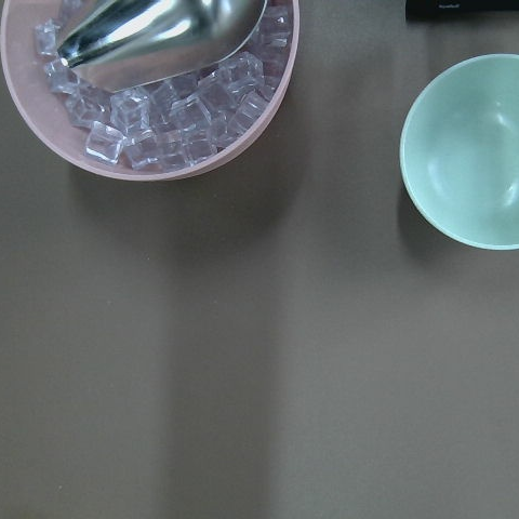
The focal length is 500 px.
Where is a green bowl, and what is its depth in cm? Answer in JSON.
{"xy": [503, 137], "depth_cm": 39.1}
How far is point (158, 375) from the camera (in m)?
0.414
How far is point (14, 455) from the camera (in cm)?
42.0
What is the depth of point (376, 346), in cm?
40.2
